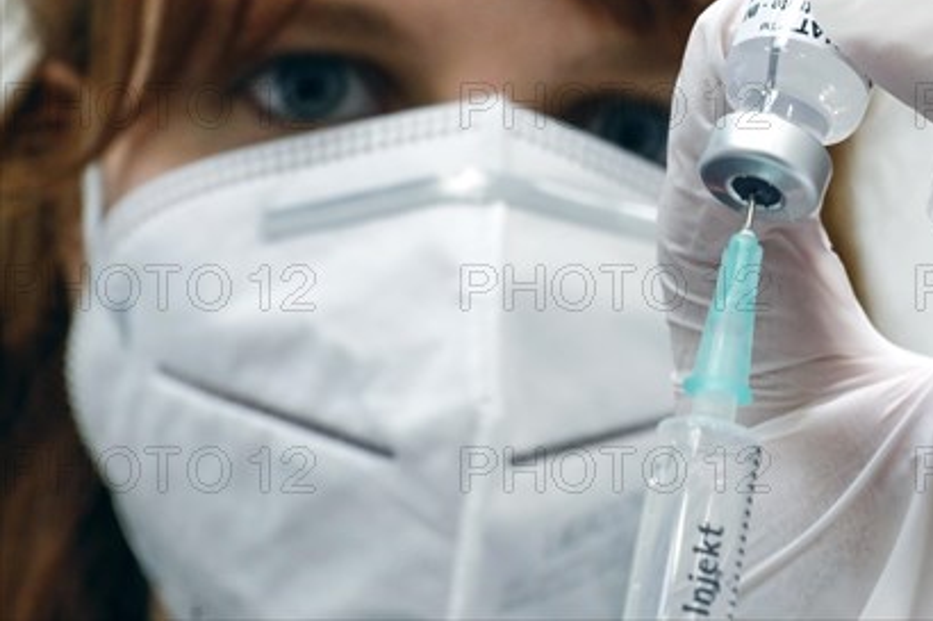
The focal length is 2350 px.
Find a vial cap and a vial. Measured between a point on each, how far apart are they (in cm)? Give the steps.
Vial cap: at (765, 164), depth ≈ 23.8 cm
Vial: at (781, 94), depth ≈ 24.6 cm
Gap across the image ≈ 0.8 cm
Depth gap = 24.6 - 23.8 = 0.8 cm
Total distance = √(gap across the image² + depth gap²) = √(0.8² + 0.8²) = 1.1 cm
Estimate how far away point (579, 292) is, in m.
0.320
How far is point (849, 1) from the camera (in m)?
0.245
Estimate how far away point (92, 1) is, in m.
0.359
